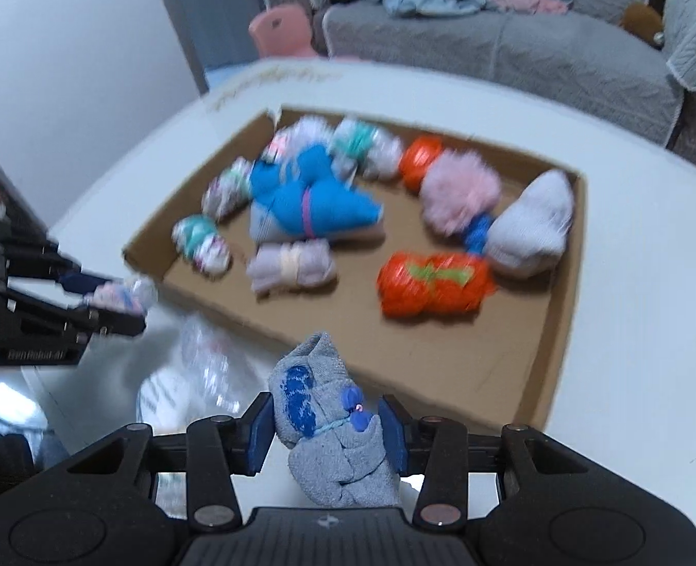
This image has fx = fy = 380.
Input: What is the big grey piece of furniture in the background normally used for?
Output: Sitting or lounging
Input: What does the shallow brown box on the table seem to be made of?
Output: It seems to be made of cardboard.
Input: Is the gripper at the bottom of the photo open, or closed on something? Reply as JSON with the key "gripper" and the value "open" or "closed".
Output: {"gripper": "closed"}
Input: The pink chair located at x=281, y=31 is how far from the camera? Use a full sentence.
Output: Measured from the camera, the pink chair located at x=281, y=31 is 92.5 cm away.
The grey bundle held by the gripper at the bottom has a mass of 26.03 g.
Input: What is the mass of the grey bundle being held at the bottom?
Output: The grey bundle has a mass of 26.03 g.
